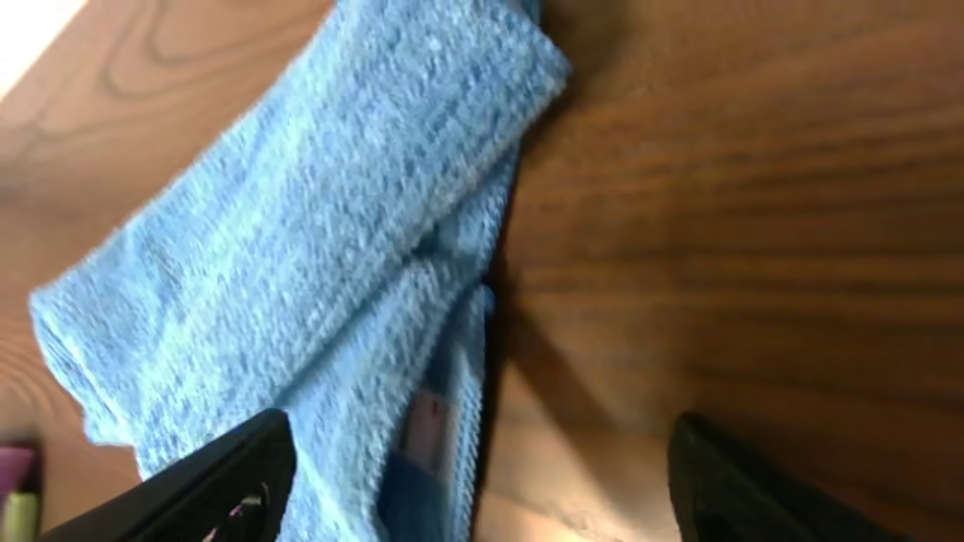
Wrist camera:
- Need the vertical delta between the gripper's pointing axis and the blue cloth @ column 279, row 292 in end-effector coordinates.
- up by 0.4 inches
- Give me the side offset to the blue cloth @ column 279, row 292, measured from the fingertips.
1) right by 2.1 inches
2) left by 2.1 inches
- 2) left by 2.1 inches
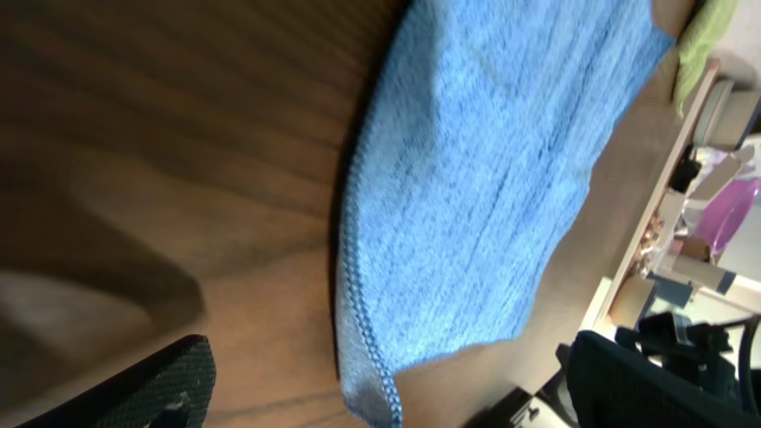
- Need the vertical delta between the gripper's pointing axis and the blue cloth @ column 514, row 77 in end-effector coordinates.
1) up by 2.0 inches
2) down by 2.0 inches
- 1) up by 2.0 inches
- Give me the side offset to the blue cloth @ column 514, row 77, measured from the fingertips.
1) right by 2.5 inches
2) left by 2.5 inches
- 1) right by 2.5 inches
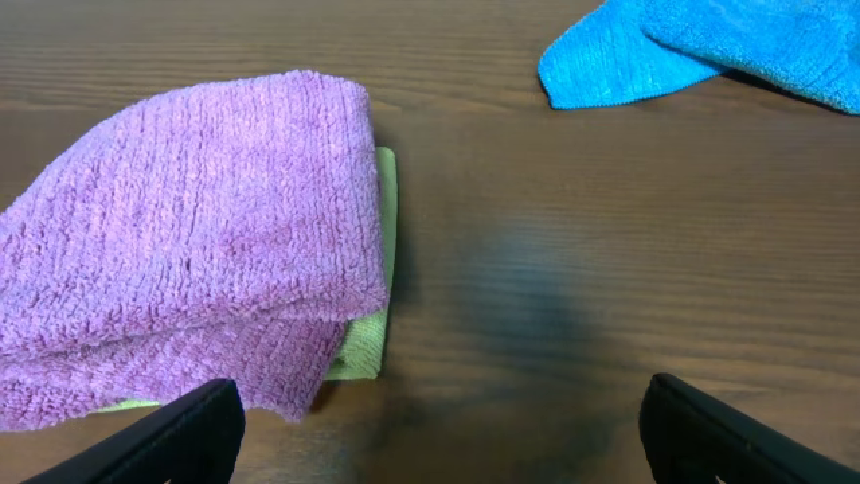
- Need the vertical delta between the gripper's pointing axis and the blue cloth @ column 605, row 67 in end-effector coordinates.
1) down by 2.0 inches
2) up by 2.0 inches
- 2) up by 2.0 inches
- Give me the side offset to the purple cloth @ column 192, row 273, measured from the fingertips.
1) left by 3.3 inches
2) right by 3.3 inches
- 1) left by 3.3 inches
